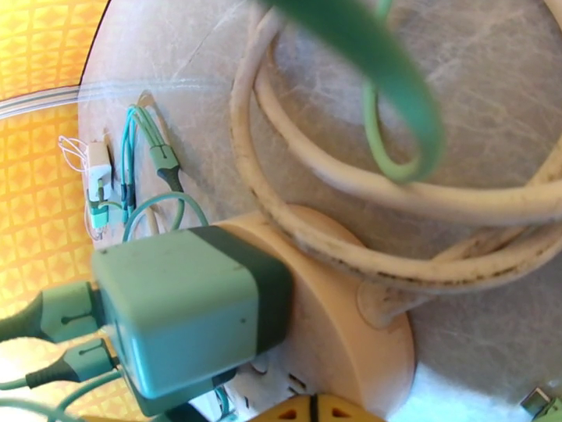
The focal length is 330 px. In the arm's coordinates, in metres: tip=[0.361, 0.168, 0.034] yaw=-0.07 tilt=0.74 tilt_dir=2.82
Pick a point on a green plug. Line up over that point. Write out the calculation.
Green plug: pixel (179, 312)
Where the gripper would land: (375, 352)
Error right in the image ≈ -0.013 m
Error up in the image ≈ 0.039 m
Image right, in the arm's axes = (cos(yaw), sin(yaw)) = (cos(-0.07), sin(-0.07)) = (0.998, -0.070)
Image up, in the arm's axes = (-sin(yaw), cos(yaw)) = (0.070, 0.998)
Move = error right · image right + error up · image up = -0.013 · (0.998, -0.070) + 0.039 · (0.070, 0.998) = (-0.010, 0.040) m
New position = tip + move = (0.361, 0.168) + (-0.010, 0.040) = (0.351, 0.208) m
Distance to move = √((-0.010)² + 0.040²) = 0.041 m
Lined up to begin with (within 0.02 m)? 0.041 ≥ 0.02, so no
